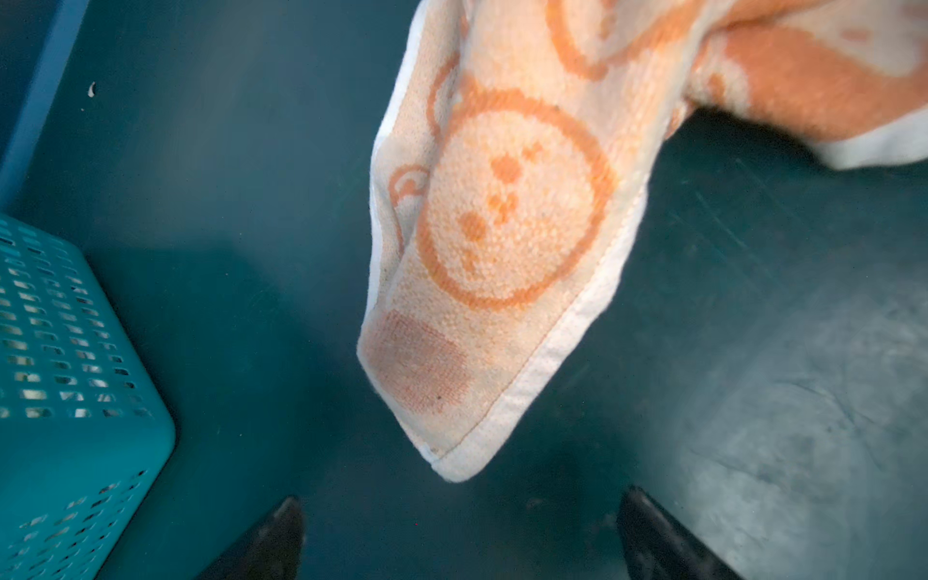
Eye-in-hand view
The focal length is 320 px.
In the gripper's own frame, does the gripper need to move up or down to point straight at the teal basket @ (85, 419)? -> down
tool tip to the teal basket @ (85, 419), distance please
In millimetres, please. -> 189
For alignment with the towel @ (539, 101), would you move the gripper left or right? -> right
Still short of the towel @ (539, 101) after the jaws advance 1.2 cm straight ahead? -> Yes.
